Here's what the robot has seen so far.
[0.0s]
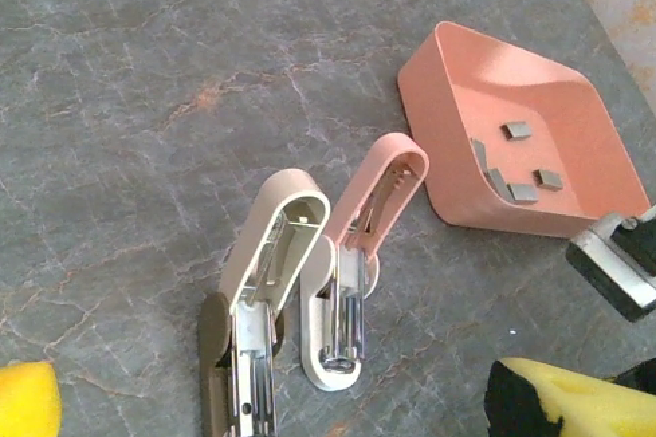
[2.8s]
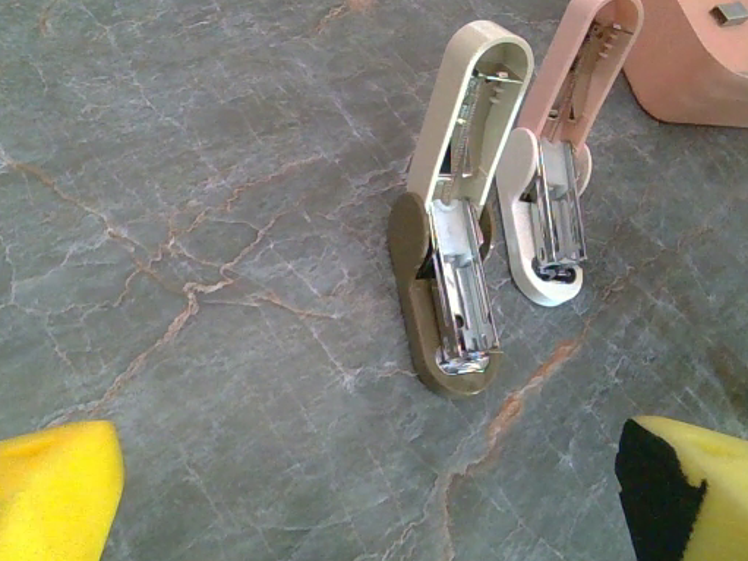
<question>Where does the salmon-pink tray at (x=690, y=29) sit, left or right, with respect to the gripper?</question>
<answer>right</answer>
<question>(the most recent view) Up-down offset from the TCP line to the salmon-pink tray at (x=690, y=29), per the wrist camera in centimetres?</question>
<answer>4.4 up</answer>
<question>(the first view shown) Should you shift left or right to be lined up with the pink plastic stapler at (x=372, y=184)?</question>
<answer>right</answer>
